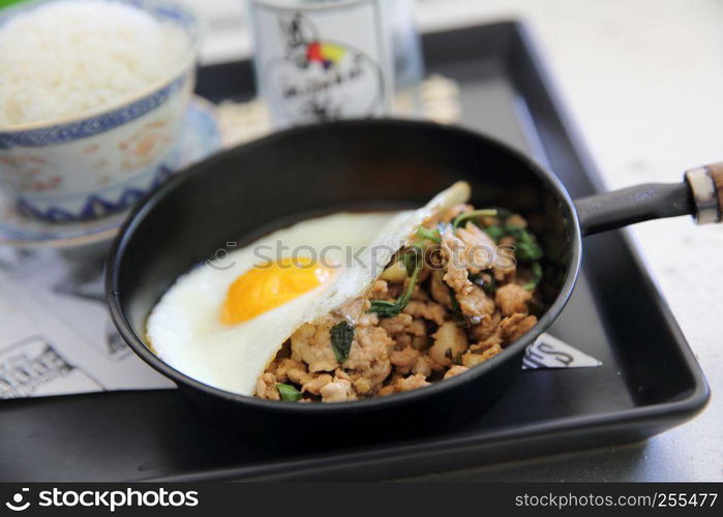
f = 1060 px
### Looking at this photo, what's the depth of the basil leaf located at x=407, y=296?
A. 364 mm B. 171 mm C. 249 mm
A.

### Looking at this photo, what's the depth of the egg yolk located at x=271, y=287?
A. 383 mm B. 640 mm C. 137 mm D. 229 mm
A.

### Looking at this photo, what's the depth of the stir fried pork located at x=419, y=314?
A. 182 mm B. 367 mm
B.

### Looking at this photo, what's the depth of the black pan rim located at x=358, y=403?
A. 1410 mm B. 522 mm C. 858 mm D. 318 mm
D.

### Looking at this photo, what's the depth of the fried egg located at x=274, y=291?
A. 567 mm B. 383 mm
B.

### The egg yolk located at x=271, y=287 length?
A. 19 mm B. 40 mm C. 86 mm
B.

